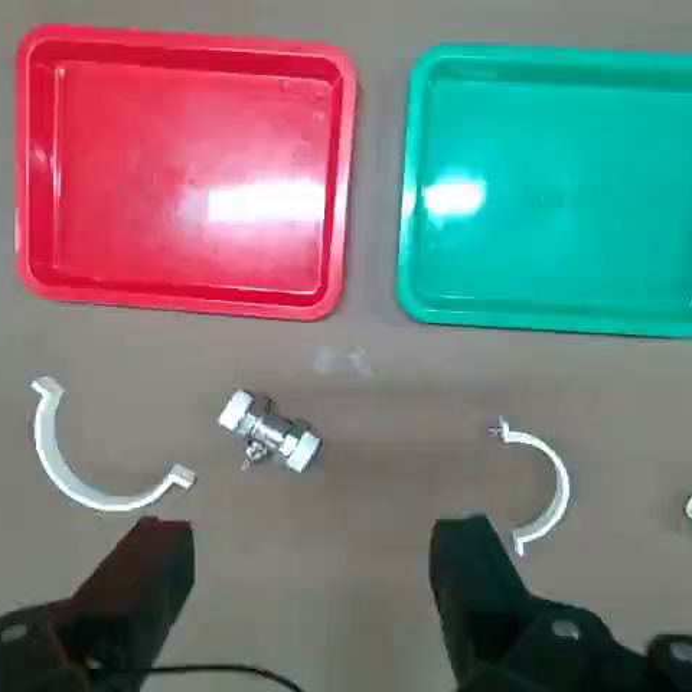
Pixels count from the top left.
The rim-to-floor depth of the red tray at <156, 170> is 2.4 centimeters.
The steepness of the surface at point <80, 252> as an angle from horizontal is 0°.
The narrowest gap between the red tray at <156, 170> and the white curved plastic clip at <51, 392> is 9.1 centimeters.
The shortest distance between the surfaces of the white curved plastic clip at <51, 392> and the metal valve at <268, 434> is 5.7 centimeters.
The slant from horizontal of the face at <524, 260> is 1°.
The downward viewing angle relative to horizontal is 82°.
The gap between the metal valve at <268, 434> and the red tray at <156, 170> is 7.6 centimeters.
